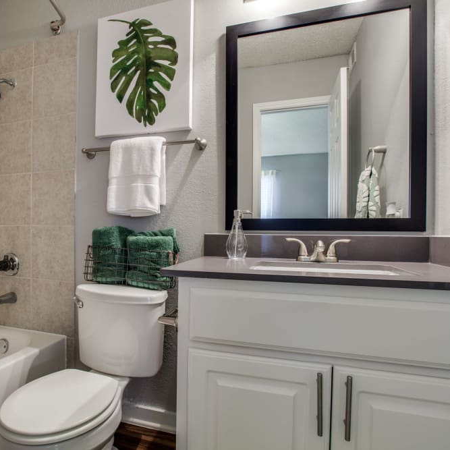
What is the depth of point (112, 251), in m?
1.360
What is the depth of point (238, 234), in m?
1.281
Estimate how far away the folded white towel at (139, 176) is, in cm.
140.5
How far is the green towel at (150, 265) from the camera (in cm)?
128.5
